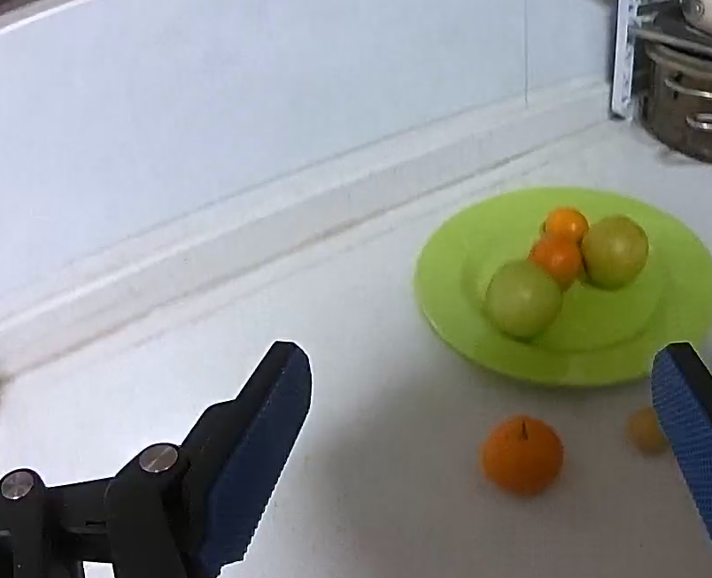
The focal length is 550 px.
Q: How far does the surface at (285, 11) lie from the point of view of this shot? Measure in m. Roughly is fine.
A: 0.37m.
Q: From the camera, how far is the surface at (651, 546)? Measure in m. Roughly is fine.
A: 0.22m.
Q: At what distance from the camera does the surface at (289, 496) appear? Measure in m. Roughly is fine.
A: 0.29m.
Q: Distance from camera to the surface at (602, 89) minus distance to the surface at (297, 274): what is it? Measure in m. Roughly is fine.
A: 0.11m.
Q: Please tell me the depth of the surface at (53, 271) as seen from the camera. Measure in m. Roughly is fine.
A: 0.39m.
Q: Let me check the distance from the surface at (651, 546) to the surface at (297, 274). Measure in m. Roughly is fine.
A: 0.32m.
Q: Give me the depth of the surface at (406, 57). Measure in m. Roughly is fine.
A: 0.44m.
